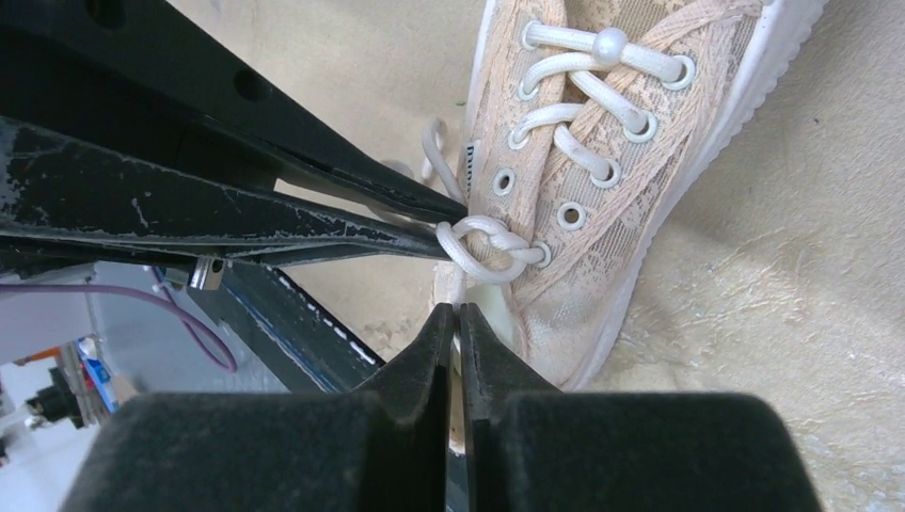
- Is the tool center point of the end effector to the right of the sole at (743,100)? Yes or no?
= No
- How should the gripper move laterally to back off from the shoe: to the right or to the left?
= left
